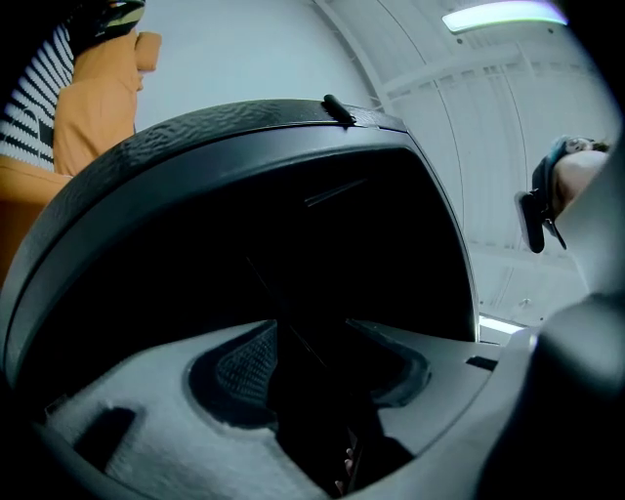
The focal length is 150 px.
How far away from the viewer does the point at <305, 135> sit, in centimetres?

4.1 centimetres.

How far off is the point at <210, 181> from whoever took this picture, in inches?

1.1 inches.

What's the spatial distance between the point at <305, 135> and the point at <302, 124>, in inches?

0.2 inches.

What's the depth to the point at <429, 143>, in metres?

1.141 metres.

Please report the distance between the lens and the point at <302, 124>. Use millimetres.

41 millimetres.

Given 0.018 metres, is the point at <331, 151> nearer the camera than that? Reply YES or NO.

NO.

